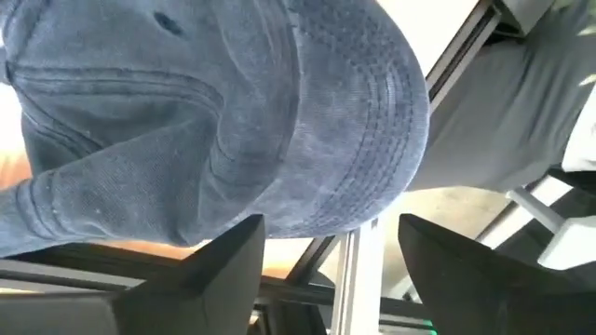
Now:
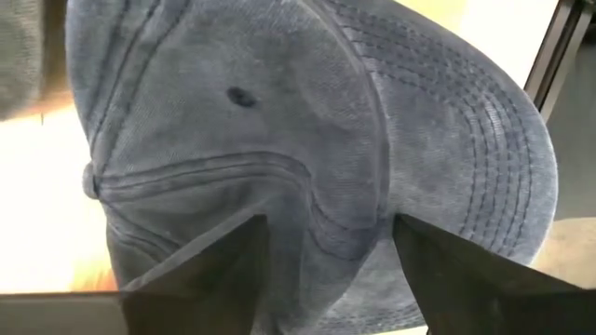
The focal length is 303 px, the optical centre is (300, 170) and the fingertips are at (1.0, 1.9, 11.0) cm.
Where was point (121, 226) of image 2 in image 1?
[38, 117]
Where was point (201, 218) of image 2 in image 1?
[124, 125]
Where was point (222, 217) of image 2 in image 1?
[144, 129]
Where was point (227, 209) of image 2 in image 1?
[151, 123]
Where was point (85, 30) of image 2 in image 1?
out of view
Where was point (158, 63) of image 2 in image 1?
out of view
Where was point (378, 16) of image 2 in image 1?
out of view
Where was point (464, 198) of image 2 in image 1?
[352, 152]
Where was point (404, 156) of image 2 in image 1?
[310, 110]
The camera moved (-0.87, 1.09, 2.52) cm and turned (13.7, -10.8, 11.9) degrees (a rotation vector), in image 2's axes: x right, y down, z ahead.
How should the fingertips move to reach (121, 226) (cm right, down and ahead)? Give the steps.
Match in image 1: (38, 117)
Lens distortion: small
Corrected for the turn = (38, 117) rotated by (-13.7, 10.8, -11.9) degrees = (126, 235)
Shift in y = 235 - 226 = 9 px, too small to triangulate
Depth ~ 11.7 cm
Right of the camera = (x - centre x) * depth / focal length = (121 - 300) * 11.7 / 303 = -6.9 cm
Down from the camera = (y - centre y) * depth / focal length = (226 - 170) * 11.7 / 303 = 2.2 cm
Offset = (right, down, depth) - fingertips = (-6.9, 2.2, 11.7) - (1.0, 1.9, 11.0) = (-7.9, 0.3, 0.7) cm
Between the fingers? no
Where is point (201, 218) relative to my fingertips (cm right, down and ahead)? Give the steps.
Match in image 1: (124, 125)
Lens distortion: small
Corrected for the turn = (124, 125) rotated by (-13.7, 10.8, -11.9) degrees = (195, 227)
Shift in y = 227 - 218 = 9 px, too small to triangulate
Depth ~ 11.5 cm
Right of the camera = (x - centre x) * depth / focal length = (201 - 300) * 11.5 / 303 = -3.8 cm
Down from the camera = (y - centre y) * depth / focal length = (218 - 170) * 11.5 / 303 = 1.8 cm
Offset = (right, down, depth) - fingertips = (-3.8, 1.8, 11.5) - (1.0, 1.9, 11.0) = (-4.8, -0.1, 0.5) cm
Between the fingers? maybe
